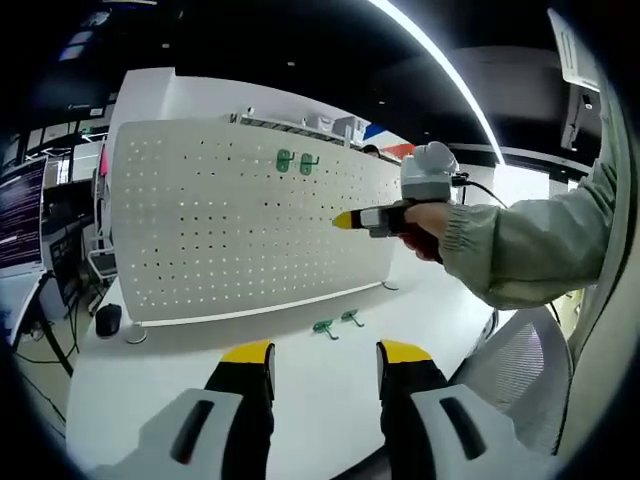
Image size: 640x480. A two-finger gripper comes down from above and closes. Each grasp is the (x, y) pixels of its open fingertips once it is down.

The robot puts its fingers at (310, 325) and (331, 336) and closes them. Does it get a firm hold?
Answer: Yes

